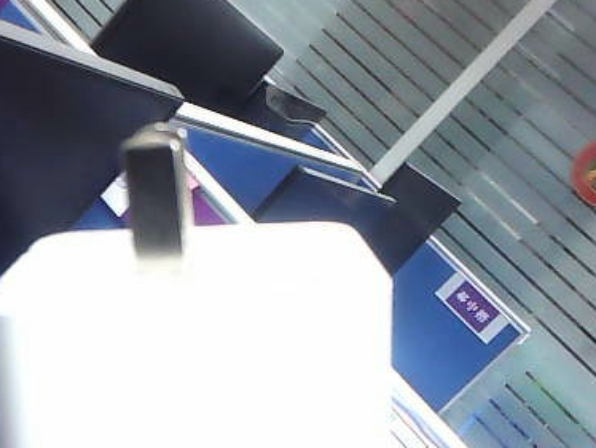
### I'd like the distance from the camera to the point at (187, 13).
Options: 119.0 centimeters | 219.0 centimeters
119.0 centimeters

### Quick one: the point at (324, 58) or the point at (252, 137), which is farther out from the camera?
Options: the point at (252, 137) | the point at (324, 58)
the point at (324, 58)

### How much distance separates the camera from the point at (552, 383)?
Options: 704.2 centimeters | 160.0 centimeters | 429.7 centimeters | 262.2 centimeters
160.0 centimeters

